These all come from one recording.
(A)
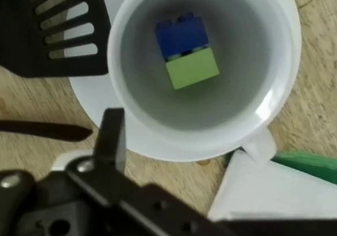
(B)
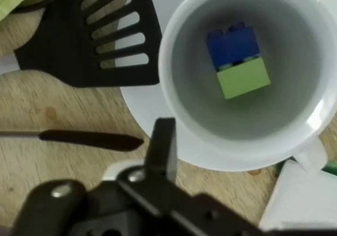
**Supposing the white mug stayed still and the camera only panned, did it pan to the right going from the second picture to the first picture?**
yes

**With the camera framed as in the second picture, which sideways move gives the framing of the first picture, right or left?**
right

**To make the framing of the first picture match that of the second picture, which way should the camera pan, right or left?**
left

